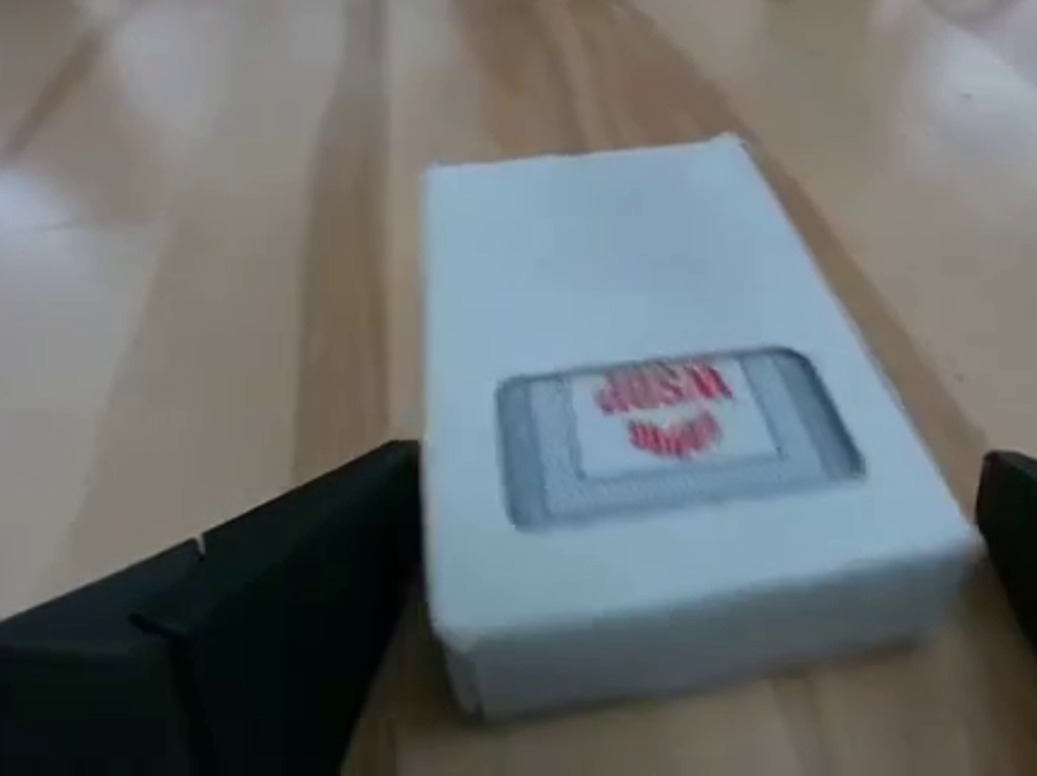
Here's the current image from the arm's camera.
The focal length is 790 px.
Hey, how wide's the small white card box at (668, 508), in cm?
5.9cm
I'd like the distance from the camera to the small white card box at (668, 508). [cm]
8.8cm
